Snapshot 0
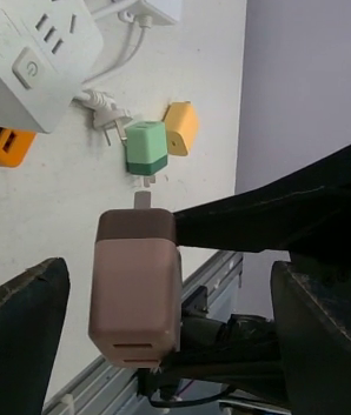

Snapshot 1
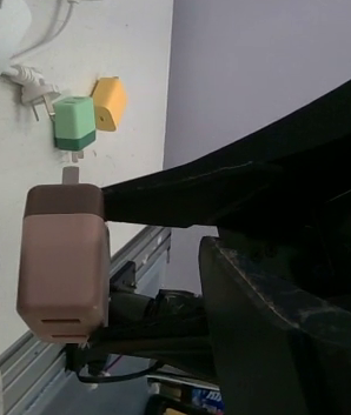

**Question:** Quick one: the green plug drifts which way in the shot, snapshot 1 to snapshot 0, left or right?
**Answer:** right

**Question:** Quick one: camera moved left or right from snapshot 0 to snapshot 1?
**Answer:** right

